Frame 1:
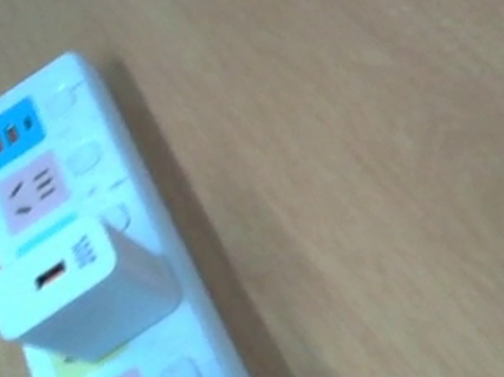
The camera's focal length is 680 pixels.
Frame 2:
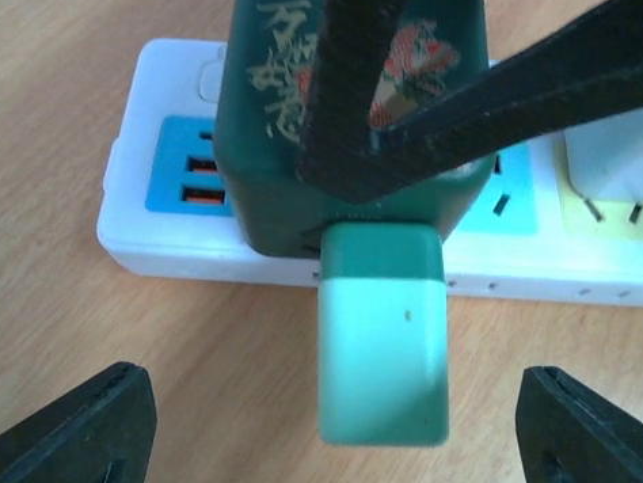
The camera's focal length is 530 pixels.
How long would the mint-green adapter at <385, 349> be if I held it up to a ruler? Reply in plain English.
I make the mint-green adapter at <385, 349> about 4.4 centimeters.

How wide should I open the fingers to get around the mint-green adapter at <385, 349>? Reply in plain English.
Maybe 2.6 centimeters.

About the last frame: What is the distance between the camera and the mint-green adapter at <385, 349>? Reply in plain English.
About 10.5 centimeters from the camera.

